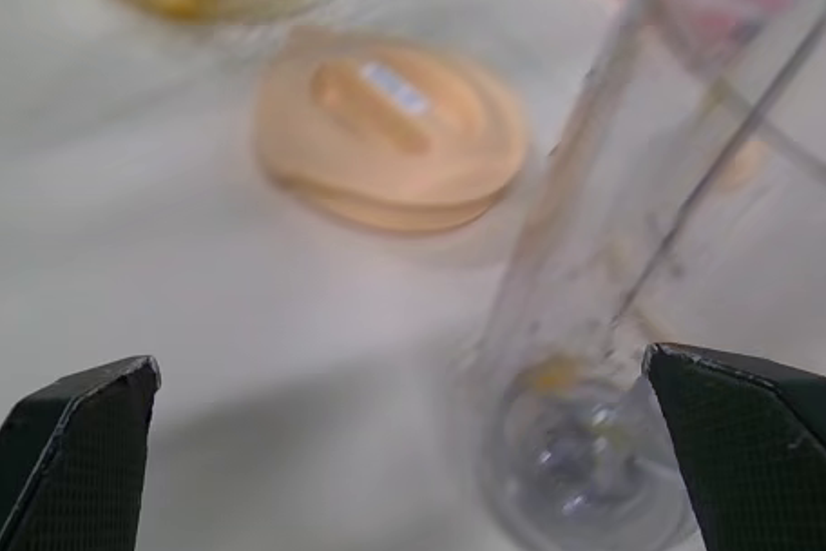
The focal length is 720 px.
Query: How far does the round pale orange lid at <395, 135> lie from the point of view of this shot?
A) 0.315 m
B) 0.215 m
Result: A)
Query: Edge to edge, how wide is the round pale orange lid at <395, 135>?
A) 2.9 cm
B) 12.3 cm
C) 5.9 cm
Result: B)
